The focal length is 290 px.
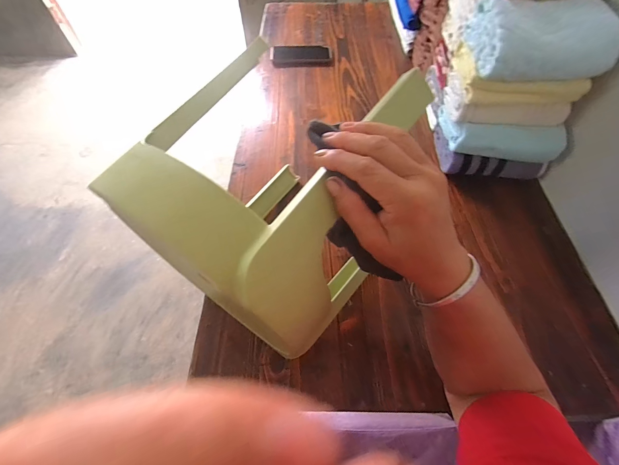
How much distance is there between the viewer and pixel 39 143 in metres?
1.754

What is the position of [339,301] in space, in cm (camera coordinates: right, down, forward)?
(4.0, 9.1, 38.5)

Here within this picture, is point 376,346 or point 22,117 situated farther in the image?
point 22,117

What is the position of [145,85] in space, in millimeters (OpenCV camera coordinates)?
(-1125, -1003, 1988)

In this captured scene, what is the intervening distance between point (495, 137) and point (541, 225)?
0.568ft

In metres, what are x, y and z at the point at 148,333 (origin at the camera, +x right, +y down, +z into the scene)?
(-0.626, 0.390, 1.128)

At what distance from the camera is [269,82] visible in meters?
0.752

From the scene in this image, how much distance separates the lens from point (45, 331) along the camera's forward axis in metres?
1.146

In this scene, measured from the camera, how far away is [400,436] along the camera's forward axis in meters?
0.554

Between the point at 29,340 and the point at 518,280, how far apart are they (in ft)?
5.264

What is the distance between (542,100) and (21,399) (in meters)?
1.719

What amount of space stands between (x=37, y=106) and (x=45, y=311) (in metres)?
1.569

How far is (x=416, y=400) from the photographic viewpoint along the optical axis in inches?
14.61

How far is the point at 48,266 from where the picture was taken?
1309mm

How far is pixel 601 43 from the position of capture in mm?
395

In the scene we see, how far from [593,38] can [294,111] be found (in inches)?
20.21

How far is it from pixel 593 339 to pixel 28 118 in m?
2.780

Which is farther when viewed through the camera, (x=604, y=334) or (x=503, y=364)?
(x=604, y=334)

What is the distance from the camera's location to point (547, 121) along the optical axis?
1.600ft

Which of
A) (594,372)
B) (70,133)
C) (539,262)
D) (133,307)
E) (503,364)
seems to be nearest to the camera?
(503,364)

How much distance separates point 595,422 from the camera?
35.8cm

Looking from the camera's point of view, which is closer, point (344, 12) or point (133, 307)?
point (344, 12)

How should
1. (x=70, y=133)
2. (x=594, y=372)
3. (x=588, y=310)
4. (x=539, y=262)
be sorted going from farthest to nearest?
1. (x=70, y=133)
2. (x=539, y=262)
3. (x=588, y=310)
4. (x=594, y=372)
